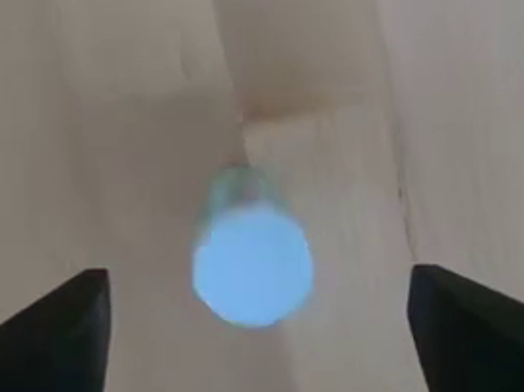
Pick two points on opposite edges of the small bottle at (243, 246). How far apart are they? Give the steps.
Physical size ≈ 2.4 cm
Opposite edges: (195, 246), (309, 246)
Size in pixels = 309 - 195 = 114 px
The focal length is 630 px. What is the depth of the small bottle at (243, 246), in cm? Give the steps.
Distance = focal length * physical size / size in pixels = 630 * 2.4 / 114 = 13.3 cm
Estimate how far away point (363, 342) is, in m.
0.207
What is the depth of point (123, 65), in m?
0.186
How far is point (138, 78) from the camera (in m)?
0.187
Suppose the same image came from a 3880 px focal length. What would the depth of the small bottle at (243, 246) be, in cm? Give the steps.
Distance = focal length * physical size / size in pixels = 3880 * 2.4 / 114 = 81.7 cm
